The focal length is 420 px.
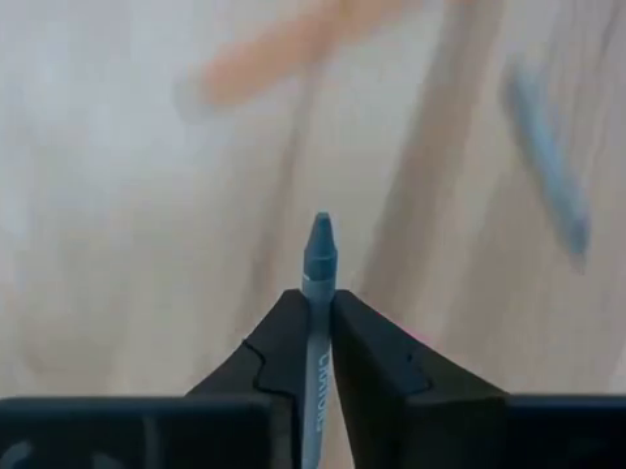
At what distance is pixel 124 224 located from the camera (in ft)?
0.548

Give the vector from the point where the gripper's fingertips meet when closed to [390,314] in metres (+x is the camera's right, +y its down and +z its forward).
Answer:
(0.033, 0.016, 0.083)

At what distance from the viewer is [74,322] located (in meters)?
0.170

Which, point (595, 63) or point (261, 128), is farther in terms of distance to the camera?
point (595, 63)

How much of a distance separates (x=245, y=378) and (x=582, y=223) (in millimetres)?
194

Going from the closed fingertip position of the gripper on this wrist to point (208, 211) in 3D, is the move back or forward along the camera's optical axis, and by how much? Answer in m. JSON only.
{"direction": "forward", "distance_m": 0.062}

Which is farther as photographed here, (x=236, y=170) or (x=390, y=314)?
(x=390, y=314)

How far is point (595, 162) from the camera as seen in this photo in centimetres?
19.8

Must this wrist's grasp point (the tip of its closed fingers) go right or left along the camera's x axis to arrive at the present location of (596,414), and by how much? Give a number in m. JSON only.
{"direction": "right", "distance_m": 0.023}

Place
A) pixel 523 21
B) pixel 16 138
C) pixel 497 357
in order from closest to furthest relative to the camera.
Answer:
pixel 16 138, pixel 523 21, pixel 497 357

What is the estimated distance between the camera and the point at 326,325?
3.95 inches

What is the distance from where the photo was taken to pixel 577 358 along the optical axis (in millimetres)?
214

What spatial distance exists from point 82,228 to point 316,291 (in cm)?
11.6

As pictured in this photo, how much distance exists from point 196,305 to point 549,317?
6.48 inches

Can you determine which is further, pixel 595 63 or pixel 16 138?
pixel 595 63

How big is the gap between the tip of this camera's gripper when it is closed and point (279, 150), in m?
0.085

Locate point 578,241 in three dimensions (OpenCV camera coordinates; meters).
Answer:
(0.121, 0.003, 0.203)

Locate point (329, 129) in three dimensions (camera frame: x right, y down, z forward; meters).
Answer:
(0.006, -0.043, 0.175)

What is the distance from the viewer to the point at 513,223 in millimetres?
196

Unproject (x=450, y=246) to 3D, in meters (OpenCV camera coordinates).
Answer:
(0.061, 0.006, 0.193)

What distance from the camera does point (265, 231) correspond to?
0.177 meters

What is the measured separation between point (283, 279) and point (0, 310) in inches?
4.67

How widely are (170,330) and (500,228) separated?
0.153 meters

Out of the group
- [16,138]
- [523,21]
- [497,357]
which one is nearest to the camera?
[16,138]

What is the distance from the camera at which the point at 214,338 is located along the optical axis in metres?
0.181

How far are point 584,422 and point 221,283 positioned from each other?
0.154 metres

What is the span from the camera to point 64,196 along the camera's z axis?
161 mm
